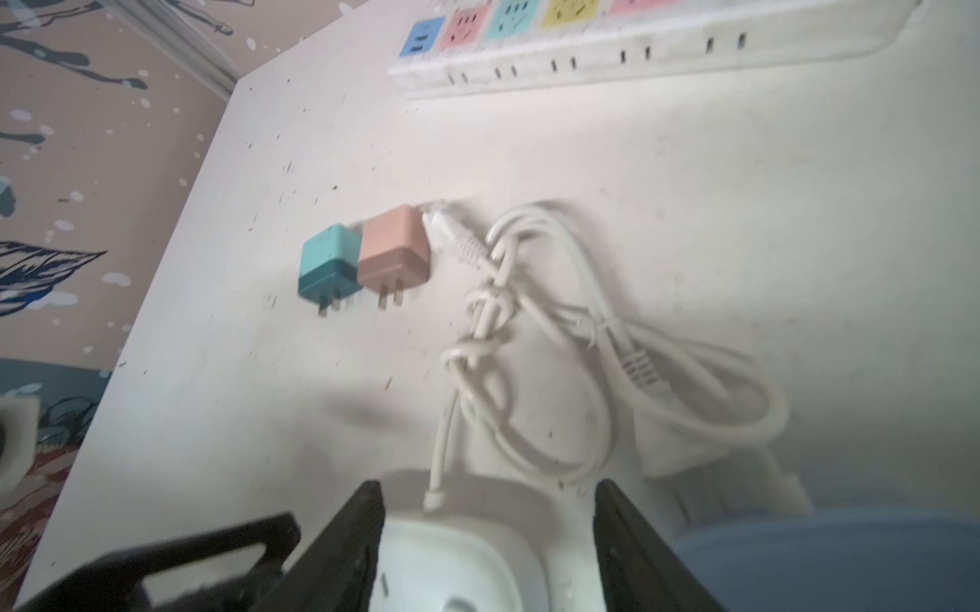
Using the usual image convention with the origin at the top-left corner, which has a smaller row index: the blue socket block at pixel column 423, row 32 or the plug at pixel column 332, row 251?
the blue socket block
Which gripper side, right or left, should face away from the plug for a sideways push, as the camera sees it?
right
